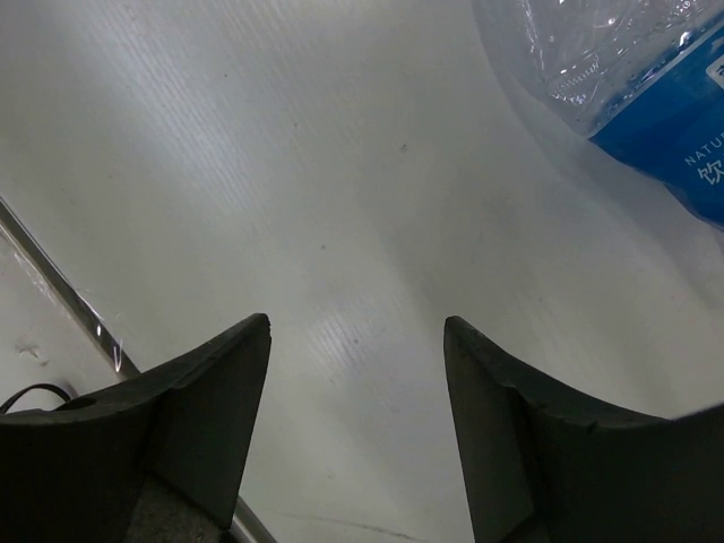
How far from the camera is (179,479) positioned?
8.2 cm

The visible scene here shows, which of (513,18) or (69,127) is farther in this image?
(69,127)

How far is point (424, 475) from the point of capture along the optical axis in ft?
0.85

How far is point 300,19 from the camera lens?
0.640 feet

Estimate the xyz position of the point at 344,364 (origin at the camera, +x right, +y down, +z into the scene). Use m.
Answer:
(-0.015, 0.053, 0.242)

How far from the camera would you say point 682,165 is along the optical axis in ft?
0.47

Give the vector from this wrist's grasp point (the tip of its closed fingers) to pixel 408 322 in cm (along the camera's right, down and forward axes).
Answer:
(2.5, 0.9, 8.2)

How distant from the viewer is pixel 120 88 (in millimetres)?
212

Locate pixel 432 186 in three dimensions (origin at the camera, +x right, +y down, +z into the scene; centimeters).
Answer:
(2.9, -3.9, 21.0)

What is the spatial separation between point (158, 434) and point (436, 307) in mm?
168

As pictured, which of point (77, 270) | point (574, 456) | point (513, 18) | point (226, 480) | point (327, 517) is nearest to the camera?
point (574, 456)

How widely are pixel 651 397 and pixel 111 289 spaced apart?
0.30 meters

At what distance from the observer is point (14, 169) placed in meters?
0.23

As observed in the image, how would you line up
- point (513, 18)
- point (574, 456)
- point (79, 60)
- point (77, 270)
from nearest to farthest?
point (574, 456) < point (513, 18) < point (79, 60) < point (77, 270)

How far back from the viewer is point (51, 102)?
8.55 inches

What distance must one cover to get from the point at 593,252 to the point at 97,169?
250mm

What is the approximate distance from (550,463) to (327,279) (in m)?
0.18

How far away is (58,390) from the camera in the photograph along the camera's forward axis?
0.26 m

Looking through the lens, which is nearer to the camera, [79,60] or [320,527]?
[79,60]

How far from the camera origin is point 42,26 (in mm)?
207

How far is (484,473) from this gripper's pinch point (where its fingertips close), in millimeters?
67

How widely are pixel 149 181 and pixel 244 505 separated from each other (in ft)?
0.67

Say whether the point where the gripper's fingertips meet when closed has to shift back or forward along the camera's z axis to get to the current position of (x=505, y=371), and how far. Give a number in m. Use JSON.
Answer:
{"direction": "back", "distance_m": 0.055}

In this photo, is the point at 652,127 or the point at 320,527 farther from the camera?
the point at 320,527

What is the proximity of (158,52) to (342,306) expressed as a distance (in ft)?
0.49

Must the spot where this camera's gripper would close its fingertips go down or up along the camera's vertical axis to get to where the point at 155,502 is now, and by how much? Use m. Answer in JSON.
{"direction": "down", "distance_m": 0.020}

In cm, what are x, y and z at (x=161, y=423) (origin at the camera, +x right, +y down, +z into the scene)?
(-3.6, 2.7, 7.5)
